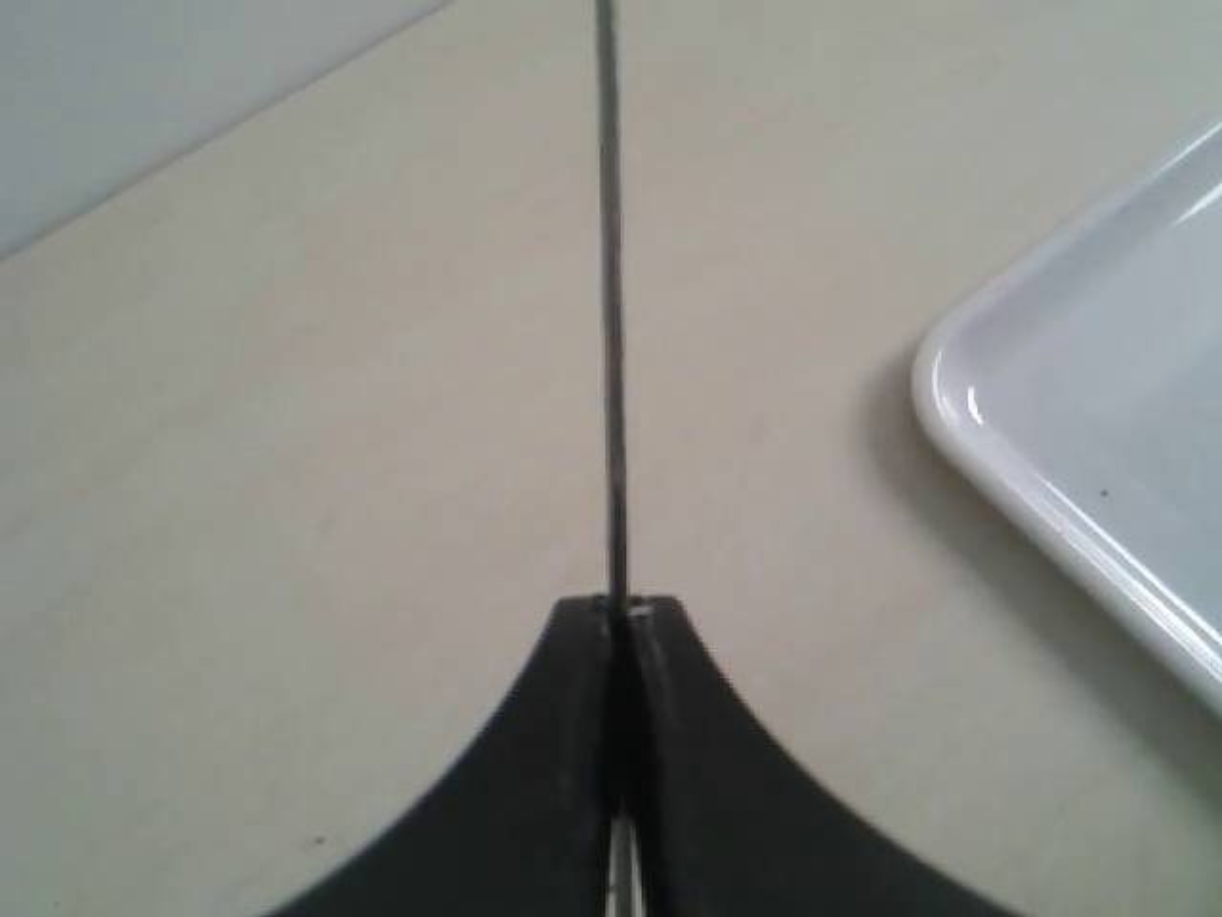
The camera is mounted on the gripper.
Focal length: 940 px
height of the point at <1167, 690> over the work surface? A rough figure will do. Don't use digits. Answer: zero inches
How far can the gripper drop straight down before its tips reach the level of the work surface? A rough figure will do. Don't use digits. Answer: five inches
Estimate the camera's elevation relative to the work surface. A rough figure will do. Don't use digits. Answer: nine inches
